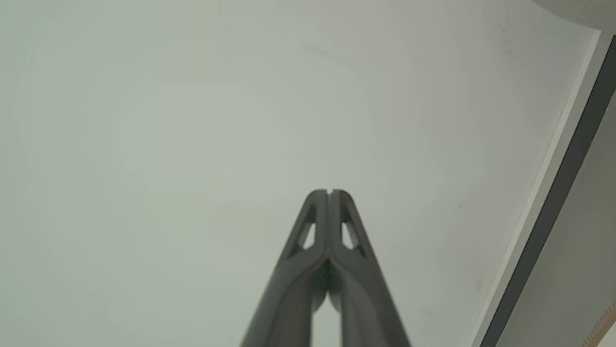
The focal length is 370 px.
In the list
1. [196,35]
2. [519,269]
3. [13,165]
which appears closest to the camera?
[196,35]

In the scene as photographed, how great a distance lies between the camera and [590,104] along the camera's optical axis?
1.839 feet

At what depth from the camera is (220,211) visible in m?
0.66

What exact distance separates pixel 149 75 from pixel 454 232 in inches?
23.11

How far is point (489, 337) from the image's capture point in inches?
32.31

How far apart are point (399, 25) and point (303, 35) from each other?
0.14 m

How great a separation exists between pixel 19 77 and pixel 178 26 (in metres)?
0.25

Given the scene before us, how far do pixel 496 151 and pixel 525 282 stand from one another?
0.34 meters

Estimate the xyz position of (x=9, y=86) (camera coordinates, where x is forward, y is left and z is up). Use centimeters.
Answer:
(54.4, 43.5, 12.7)

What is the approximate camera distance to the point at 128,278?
726 millimetres

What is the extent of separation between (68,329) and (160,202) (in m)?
0.40

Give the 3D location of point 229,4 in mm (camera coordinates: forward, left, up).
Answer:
(500, 109, 228)

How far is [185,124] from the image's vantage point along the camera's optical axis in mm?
579

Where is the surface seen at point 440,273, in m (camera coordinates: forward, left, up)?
(0.730, -0.266, -0.204)

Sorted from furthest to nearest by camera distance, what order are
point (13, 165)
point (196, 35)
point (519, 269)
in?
1. point (519, 269)
2. point (13, 165)
3. point (196, 35)

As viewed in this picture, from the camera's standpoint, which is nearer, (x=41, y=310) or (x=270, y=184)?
(x=270, y=184)

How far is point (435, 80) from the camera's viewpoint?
549 mm

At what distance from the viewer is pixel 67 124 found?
575mm

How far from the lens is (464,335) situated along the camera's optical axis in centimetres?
82.1

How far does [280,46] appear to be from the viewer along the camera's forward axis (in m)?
0.53

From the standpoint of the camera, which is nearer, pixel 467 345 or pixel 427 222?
pixel 427 222

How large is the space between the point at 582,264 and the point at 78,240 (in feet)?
2.95

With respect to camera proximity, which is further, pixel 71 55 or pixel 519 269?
pixel 519 269
